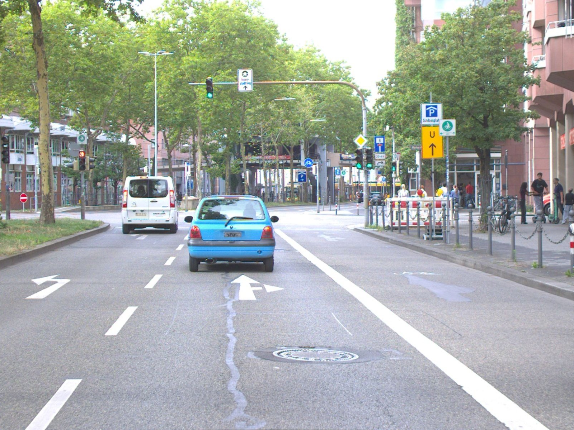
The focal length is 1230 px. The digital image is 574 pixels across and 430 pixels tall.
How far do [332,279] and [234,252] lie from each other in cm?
248

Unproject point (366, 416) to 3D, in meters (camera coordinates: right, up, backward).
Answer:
(0.53, -1.35, -8.30)

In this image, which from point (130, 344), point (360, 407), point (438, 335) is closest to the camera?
point (360, 407)

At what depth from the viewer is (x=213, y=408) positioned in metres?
8.43

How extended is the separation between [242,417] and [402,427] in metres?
1.05

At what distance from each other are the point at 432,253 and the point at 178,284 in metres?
10.4

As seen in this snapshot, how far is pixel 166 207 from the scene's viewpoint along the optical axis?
40986 millimetres

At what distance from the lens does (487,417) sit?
813 cm

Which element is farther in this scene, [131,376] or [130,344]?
[130,344]

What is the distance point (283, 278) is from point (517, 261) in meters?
5.34

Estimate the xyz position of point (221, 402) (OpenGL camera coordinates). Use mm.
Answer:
(-460, -1318, -8682)

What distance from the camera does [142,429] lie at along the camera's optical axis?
7.65 m

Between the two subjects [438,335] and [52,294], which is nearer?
[438,335]

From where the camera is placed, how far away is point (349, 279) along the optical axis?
63.9 ft

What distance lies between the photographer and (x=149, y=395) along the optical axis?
8.92 metres

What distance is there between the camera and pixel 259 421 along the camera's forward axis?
315 inches

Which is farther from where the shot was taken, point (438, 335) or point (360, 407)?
point (438, 335)

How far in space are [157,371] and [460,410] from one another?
2.69 m

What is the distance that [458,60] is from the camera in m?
38.7

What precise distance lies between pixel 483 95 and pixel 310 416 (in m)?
29.8

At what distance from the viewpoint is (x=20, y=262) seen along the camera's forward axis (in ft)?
76.2

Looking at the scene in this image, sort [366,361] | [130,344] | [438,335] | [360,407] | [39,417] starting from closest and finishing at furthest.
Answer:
1. [39,417]
2. [360,407]
3. [366,361]
4. [130,344]
5. [438,335]

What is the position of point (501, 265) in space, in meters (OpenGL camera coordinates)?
(3.92, -0.92, -22.51)
